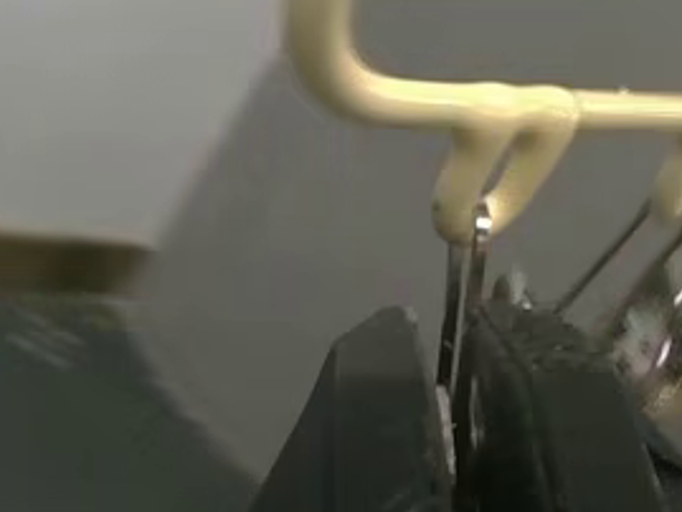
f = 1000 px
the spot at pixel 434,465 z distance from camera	7.1 cm
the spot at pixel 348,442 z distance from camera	7.3 cm
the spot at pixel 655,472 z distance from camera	7.1 cm
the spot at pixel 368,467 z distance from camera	7.1 cm
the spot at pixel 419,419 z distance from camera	7.6 cm
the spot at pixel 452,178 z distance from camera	9.9 cm
